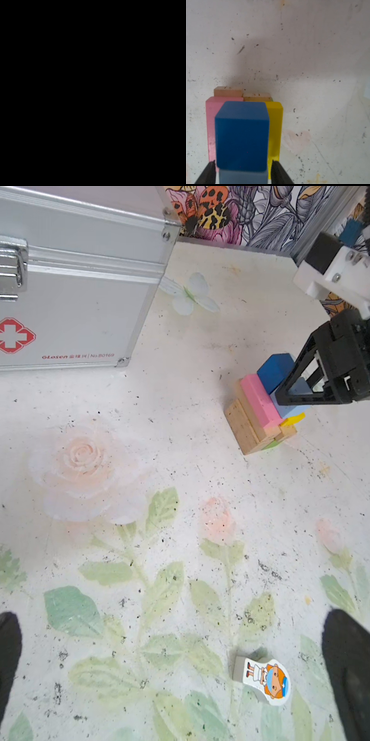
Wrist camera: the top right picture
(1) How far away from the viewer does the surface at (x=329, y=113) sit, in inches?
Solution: About 6.8 inches.
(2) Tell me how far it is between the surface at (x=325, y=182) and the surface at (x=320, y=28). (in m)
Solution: About 0.182 metres.
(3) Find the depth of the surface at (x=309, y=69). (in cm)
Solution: I'd say 15.8 centimetres.
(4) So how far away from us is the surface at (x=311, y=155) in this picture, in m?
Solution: It's about 0.183 metres away.
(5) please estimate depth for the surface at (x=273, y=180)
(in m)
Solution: Approximately 0.088 metres.
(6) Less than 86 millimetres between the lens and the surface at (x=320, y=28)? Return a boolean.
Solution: false
